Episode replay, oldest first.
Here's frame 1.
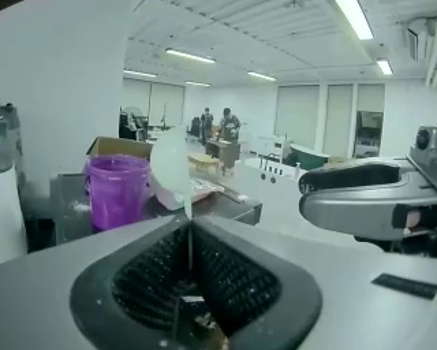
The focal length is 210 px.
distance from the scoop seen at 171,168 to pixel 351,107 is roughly 617.3 centimetres
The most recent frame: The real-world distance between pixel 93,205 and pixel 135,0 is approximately 233.2 centimetres.
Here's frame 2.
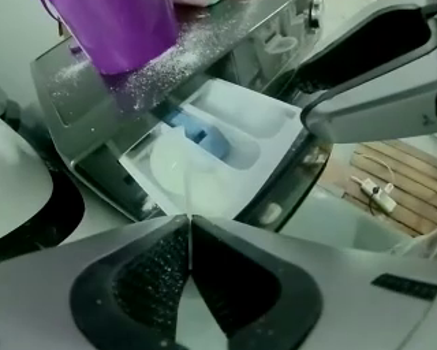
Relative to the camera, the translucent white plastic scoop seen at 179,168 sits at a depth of 19.3 centimetres.
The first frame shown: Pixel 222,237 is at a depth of 9.8 centimetres.
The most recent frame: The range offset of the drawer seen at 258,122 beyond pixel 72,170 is 5.2 centimetres.
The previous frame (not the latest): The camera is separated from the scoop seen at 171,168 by 12.7 centimetres.
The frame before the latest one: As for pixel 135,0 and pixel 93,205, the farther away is pixel 135,0.
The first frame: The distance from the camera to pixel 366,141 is 488.4 centimetres.
